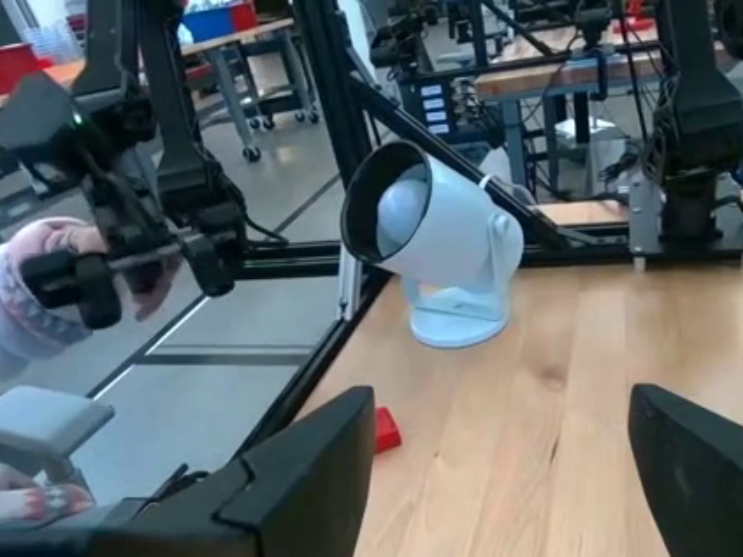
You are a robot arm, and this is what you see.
Q1. What's the horizontal offset of the red block near (390, 440) from the tool tip in this view? Roughly is fine.
A1. left: 6cm

Q2. How far past the fingertips, in the pointing direction, is the red block near (390, 440)? Roughly is fine.
A2. 29cm

